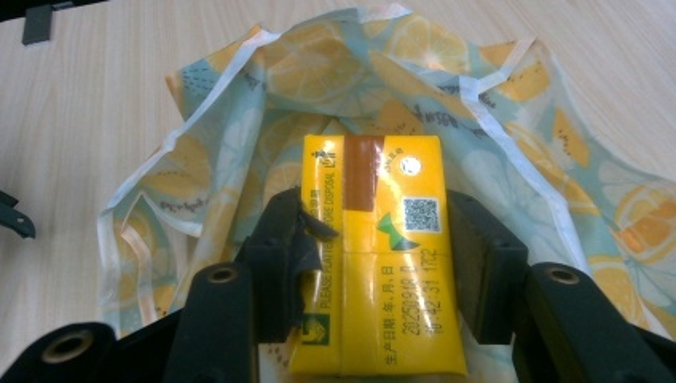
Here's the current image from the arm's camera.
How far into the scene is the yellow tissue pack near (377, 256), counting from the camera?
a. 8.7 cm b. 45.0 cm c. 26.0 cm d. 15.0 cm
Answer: a. 8.7 cm
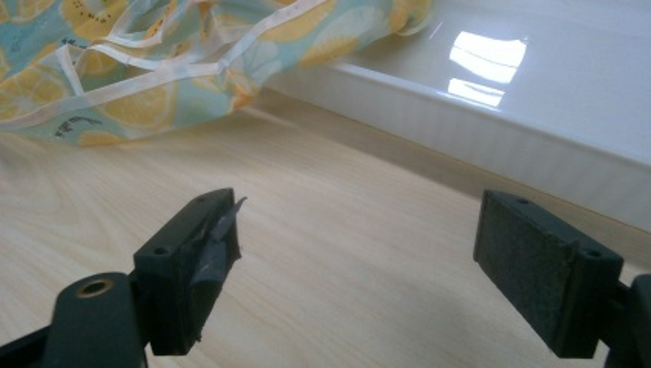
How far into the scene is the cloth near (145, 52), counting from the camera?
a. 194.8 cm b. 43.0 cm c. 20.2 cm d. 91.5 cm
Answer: c. 20.2 cm
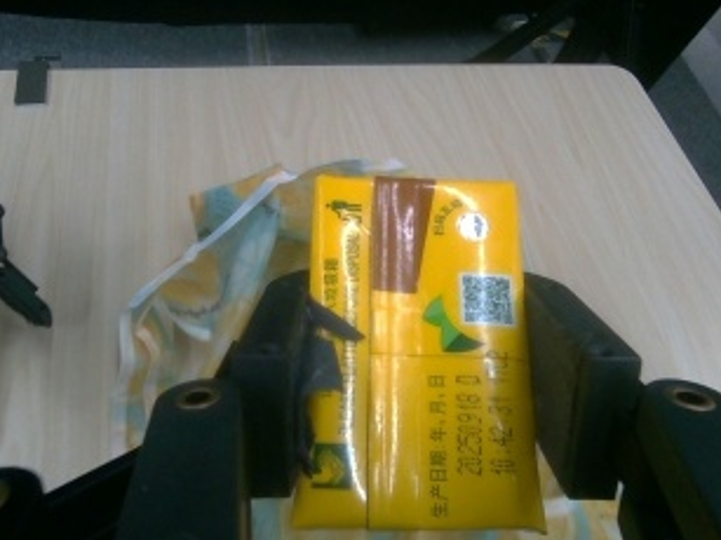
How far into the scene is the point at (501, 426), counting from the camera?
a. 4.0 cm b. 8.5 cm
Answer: b. 8.5 cm
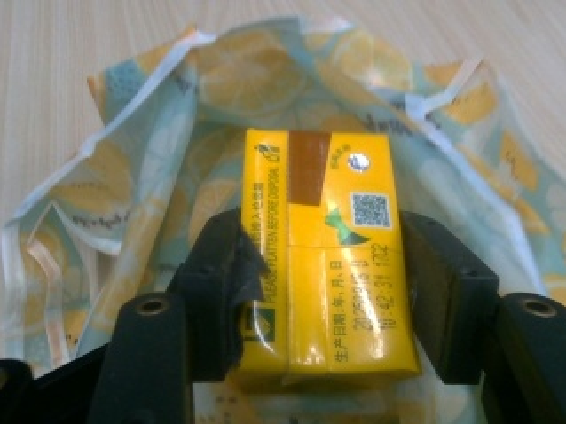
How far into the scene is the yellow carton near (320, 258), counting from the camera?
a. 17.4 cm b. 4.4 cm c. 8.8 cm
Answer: c. 8.8 cm
